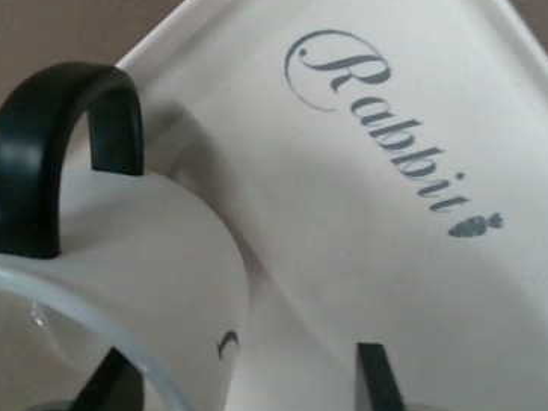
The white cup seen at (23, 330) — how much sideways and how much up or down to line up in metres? 0.076 metres left, then 0.007 metres up
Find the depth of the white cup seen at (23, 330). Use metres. 0.192 metres
